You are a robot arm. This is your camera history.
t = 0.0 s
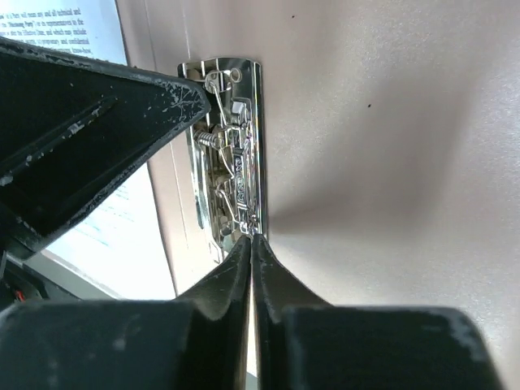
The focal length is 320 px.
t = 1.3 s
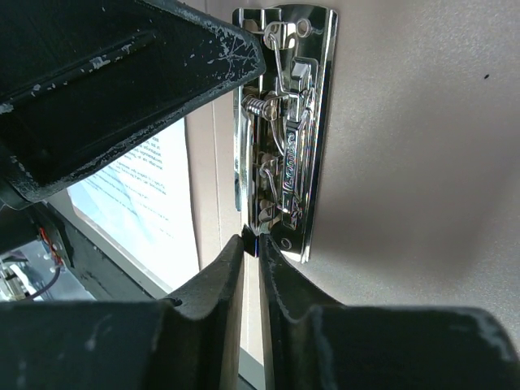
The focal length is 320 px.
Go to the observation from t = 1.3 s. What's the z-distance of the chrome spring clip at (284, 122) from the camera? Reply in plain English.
Relative to the camera, the chrome spring clip at (284, 122) sits at a depth of 5 inches.
